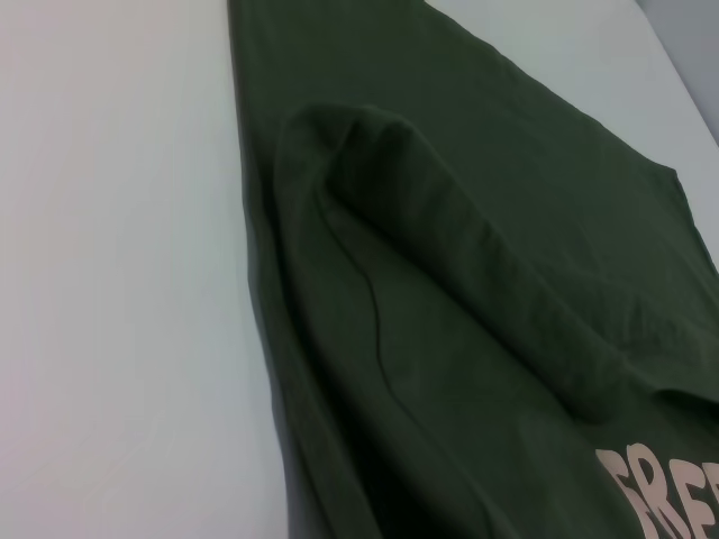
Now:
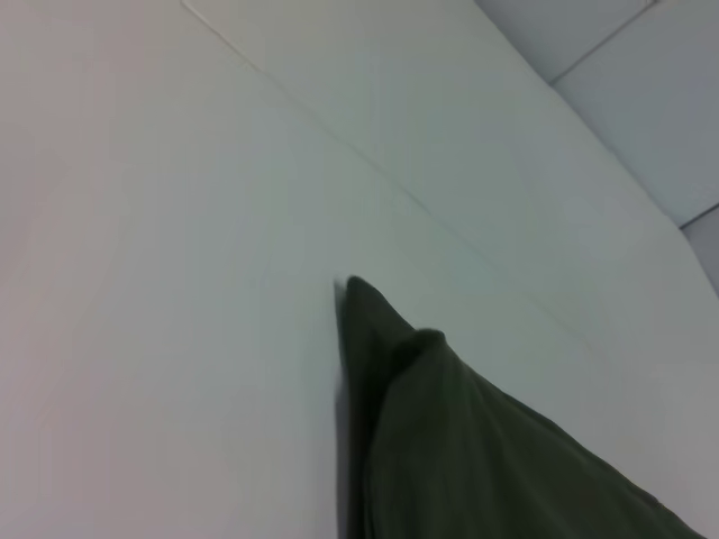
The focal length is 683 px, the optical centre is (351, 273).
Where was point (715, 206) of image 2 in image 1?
out of view
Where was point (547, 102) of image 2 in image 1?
out of view
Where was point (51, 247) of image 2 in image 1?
out of view
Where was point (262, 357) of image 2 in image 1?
[192, 231]
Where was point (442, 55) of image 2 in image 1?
out of view
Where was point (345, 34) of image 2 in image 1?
out of view
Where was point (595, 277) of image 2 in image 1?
[541, 74]
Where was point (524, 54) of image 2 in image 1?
out of view
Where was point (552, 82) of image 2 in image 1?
out of view
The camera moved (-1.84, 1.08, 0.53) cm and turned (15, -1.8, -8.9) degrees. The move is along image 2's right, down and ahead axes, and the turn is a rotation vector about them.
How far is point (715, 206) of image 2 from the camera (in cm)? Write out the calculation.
In image 1: out of view, so can't triangulate
Depth ≈ 110.6 cm
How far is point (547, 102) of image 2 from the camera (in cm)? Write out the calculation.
In image 1: out of view, so can't triangulate
Depth ≈ 86.9 cm
